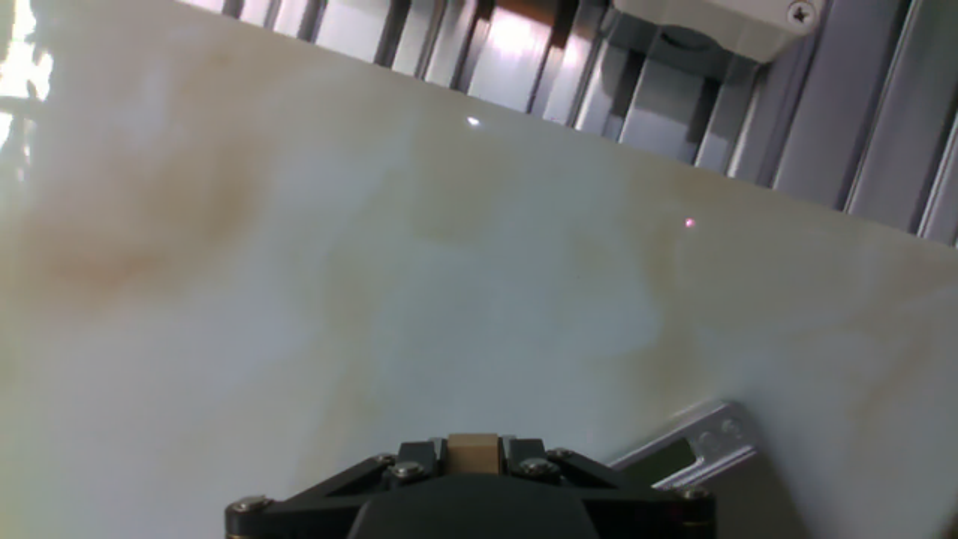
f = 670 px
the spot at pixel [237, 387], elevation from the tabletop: 0 cm
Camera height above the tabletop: 34 cm
